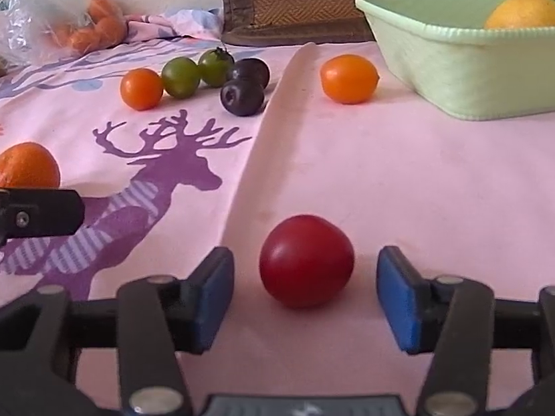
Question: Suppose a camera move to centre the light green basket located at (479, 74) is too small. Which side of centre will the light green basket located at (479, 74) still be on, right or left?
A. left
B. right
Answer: B.

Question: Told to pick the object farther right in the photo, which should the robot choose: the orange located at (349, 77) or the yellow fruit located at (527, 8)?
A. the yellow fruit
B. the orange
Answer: A.

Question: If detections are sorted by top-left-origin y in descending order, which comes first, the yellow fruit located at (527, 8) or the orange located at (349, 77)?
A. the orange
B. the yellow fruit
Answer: A.

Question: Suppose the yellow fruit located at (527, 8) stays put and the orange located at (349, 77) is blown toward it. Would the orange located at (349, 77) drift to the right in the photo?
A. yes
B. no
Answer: A.

